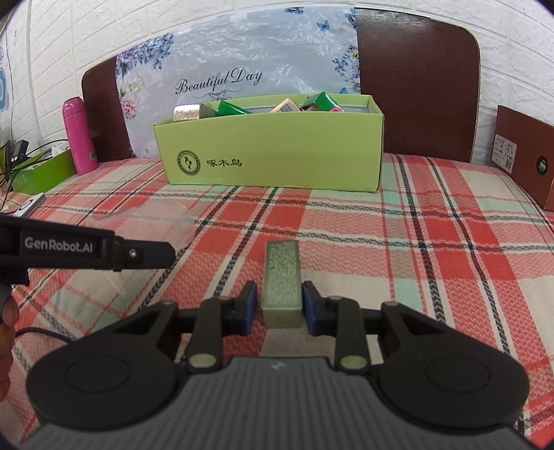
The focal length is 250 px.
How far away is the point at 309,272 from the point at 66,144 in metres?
0.751

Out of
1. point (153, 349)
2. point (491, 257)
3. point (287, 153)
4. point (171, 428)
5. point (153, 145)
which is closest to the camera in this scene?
point (171, 428)

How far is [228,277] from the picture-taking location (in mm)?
185

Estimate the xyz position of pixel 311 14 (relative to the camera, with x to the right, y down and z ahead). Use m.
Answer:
(0.053, -0.322, 0.295)

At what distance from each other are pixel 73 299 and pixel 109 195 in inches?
8.43

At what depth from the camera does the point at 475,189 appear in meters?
0.256

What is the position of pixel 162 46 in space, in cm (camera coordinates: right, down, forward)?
(-21.6, -33.4, 36.4)

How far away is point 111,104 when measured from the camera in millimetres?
455

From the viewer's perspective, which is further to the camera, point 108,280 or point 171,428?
point 108,280

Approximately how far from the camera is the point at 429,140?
0.354 metres

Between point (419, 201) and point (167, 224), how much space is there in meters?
0.271

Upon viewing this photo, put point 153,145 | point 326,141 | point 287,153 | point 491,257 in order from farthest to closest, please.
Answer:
point 153,145
point 287,153
point 326,141
point 491,257

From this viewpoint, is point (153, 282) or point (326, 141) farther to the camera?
point (326, 141)

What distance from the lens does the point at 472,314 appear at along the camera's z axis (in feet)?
0.432

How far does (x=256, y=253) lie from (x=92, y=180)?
426 millimetres

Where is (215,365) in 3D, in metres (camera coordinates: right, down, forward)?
(-0.015, 0.035, 0.055)

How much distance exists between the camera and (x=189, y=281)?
183 millimetres

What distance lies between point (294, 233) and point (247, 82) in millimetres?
295

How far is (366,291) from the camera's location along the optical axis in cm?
16.6

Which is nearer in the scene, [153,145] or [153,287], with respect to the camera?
[153,287]

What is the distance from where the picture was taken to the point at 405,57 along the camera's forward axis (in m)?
0.297

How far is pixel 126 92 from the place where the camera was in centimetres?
42.6
